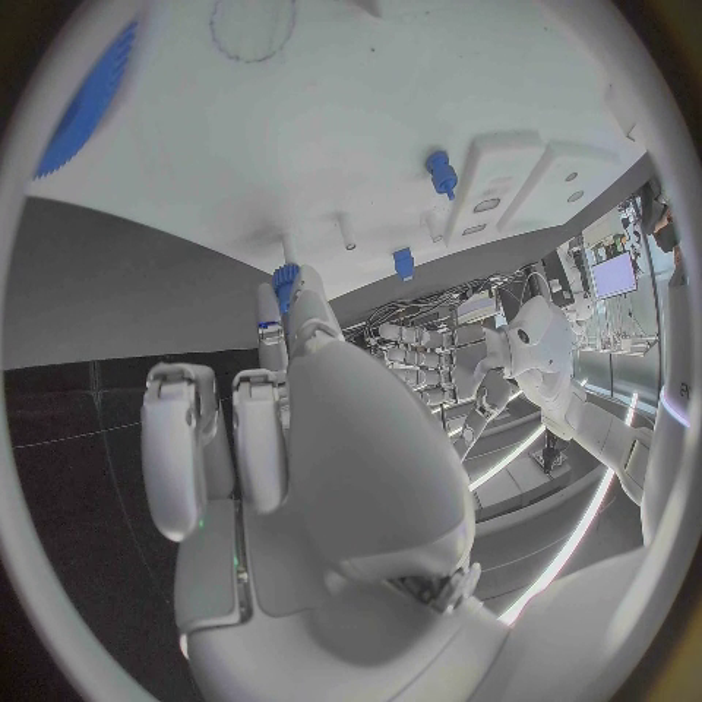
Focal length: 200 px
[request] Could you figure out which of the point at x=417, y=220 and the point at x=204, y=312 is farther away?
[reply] The point at x=204, y=312
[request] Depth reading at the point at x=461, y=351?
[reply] About 24.4 centimetres
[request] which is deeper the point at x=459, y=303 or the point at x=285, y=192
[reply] The point at x=459, y=303
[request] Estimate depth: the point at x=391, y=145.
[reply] About 7.5 centimetres
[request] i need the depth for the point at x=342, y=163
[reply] About 8.1 centimetres
